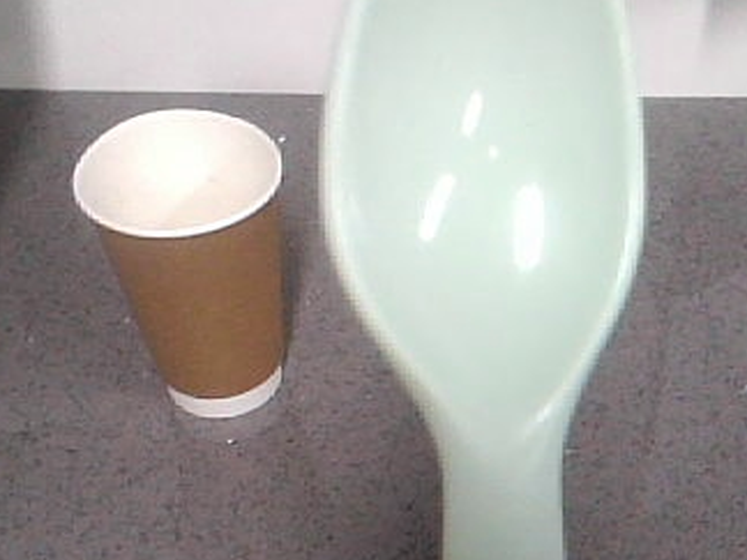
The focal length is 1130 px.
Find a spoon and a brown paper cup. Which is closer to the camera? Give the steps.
Spoon: pixel (483, 144), depth ≈ 14.6 cm
Brown paper cup: pixel (174, 185), depth ≈ 53.5 cm
Depths: 14.6 < 53.5
Closer to the camera: spoon
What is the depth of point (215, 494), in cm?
53.4
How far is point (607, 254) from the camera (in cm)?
14.3
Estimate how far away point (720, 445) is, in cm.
56.2
